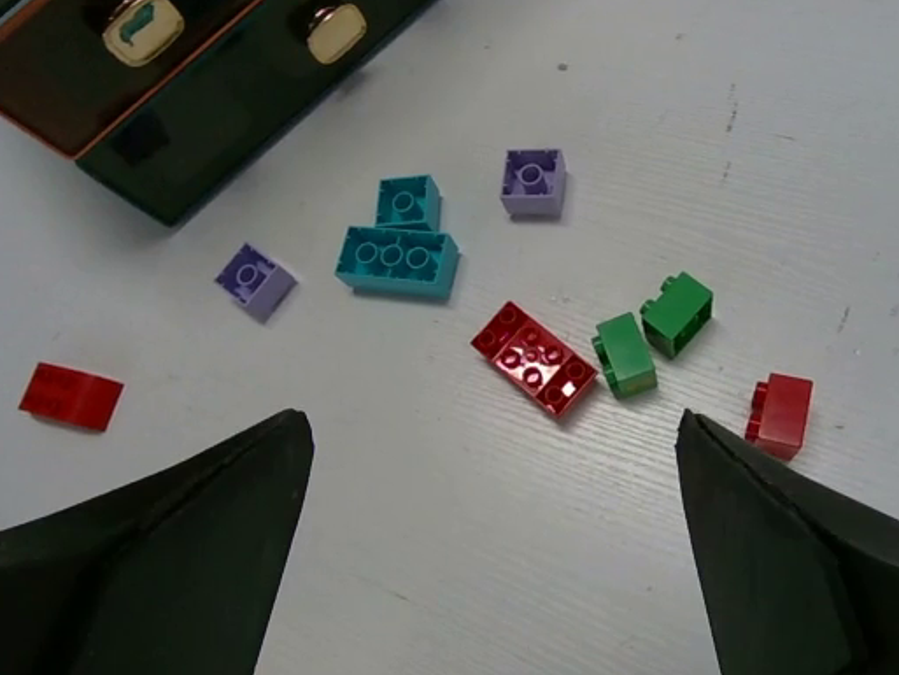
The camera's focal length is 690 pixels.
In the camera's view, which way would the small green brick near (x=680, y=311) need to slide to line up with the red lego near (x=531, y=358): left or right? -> Left
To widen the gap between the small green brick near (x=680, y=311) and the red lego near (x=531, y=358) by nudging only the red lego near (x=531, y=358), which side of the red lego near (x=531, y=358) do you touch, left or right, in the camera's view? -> Right
